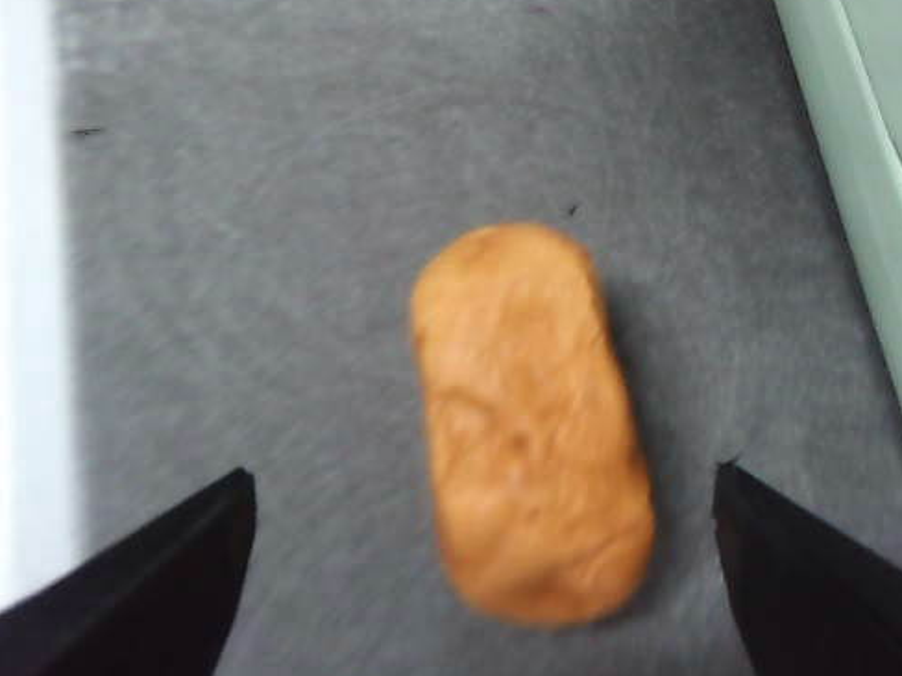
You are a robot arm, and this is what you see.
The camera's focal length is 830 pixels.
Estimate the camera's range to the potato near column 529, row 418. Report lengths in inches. Somewhere near 7.3in.
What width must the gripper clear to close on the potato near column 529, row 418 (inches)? About 1.8in.
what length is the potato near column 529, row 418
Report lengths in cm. close to 9.3cm
